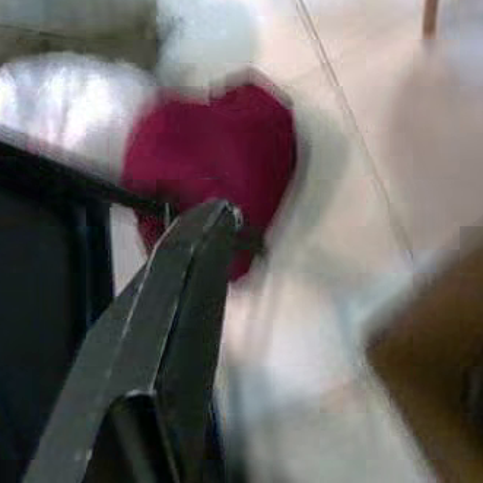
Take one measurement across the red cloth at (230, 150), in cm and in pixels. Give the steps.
True span ≈ 25.4 cm
Opposite edges: (136, 125), (294, 168)
Span in pixels = √((294 − 136)² + (168 − 125)²) = 164 px
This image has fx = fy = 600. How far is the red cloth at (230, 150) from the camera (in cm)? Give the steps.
Distance = focal length × true span ÷ span in pixels = 600 × 25.4 ÷ 164 = 92.9 cm
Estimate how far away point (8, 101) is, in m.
0.906
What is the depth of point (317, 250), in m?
0.906
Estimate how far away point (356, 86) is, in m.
1.002
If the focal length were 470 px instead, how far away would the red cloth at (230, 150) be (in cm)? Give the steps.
Distance = focal length × true span ÷ span in pixels = 470 × 25.4 ÷ 164 = 72.8 cm
